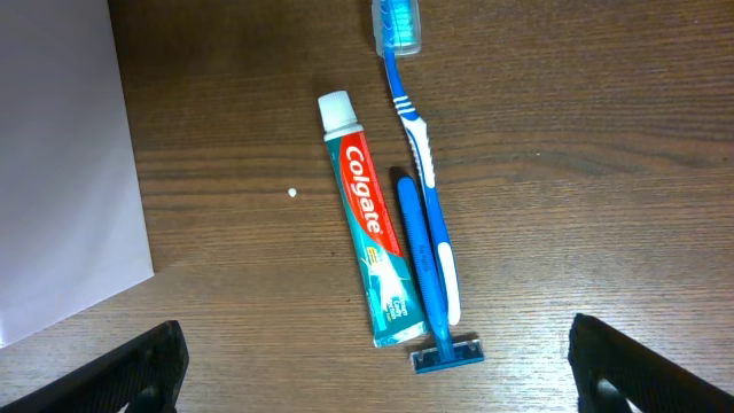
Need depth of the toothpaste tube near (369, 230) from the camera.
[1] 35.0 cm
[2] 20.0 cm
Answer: 2
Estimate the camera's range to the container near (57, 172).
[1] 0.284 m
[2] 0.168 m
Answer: 2
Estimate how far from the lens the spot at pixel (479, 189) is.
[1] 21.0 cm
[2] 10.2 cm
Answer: 1
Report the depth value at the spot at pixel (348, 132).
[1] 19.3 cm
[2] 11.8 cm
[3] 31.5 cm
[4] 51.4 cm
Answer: 1
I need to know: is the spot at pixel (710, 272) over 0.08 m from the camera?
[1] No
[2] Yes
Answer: 2
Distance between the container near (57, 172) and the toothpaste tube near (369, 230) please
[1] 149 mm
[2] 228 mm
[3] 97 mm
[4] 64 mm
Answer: 1
